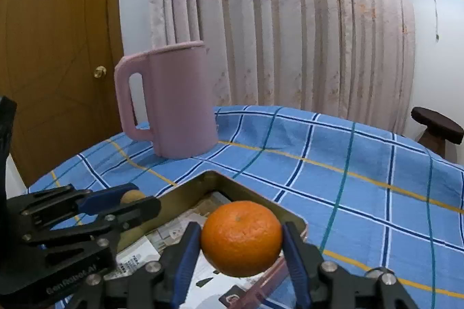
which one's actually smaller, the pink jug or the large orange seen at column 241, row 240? large orange
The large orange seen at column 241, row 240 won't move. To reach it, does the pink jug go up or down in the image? down
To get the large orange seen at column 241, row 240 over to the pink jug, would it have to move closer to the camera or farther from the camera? farther
